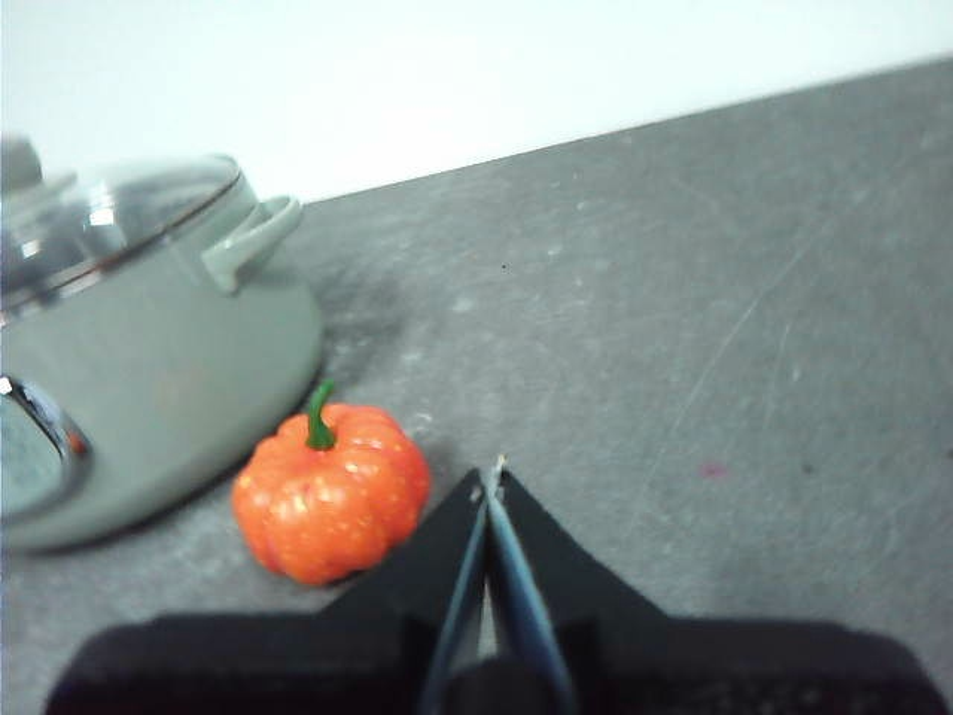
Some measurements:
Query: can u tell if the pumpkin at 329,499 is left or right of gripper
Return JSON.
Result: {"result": "left"}
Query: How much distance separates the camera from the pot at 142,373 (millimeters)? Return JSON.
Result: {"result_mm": 324}
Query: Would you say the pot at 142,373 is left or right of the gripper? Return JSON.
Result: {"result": "left"}
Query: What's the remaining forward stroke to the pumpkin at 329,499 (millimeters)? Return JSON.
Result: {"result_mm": 119}
